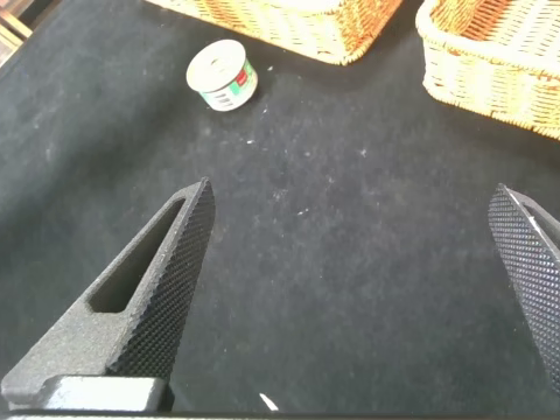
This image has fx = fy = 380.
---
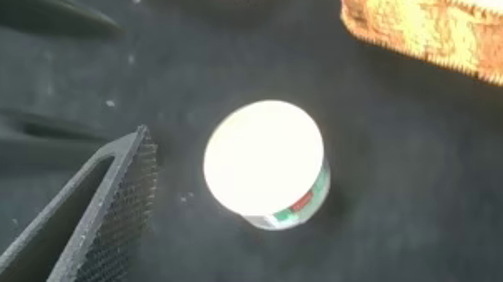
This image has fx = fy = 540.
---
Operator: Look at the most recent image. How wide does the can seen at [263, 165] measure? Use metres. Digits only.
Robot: 0.069
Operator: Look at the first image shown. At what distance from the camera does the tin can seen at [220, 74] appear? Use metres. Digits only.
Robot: 0.378
